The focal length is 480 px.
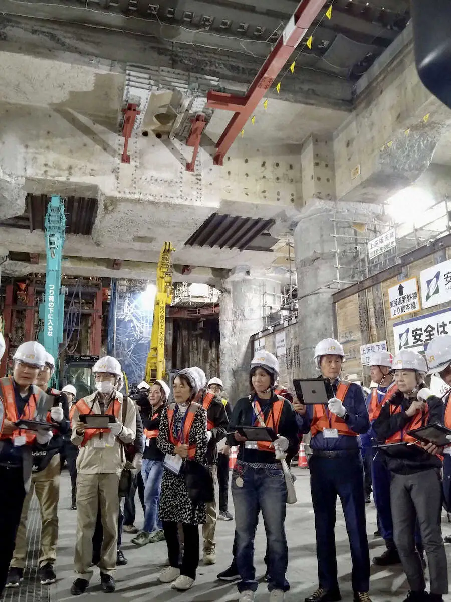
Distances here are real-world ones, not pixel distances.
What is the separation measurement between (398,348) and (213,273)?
30.5 feet

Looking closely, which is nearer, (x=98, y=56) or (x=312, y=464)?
(x=312, y=464)

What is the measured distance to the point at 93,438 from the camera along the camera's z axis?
4500 millimetres

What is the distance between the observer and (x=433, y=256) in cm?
832

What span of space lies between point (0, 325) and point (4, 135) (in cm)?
1269

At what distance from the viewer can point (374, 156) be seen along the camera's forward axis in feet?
30.3

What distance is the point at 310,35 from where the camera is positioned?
322 inches

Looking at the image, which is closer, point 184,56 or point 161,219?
point 184,56

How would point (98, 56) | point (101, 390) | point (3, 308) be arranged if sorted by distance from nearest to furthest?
point (101, 390) < point (98, 56) < point (3, 308)

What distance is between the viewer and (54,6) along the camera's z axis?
322 inches

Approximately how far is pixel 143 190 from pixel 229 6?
361 centimetres

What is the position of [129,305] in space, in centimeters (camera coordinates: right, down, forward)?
(-531, 26, 2620)

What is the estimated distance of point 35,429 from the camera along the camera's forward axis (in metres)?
3.75

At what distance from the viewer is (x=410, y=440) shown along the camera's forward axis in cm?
389

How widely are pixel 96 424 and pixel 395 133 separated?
7.34m

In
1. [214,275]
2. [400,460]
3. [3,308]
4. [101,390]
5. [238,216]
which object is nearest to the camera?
[400,460]

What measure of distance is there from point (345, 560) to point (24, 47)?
8990 millimetres

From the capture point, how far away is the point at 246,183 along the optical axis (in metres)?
10.6

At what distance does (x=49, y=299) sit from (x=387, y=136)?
7.35 metres

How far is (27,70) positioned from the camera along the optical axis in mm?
8453

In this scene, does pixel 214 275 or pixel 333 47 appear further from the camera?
pixel 214 275

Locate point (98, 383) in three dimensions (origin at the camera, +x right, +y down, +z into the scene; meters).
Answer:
(-1.24, 0.80, 4.63)

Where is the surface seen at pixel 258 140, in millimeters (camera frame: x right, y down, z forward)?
(750, -3614, 10719)
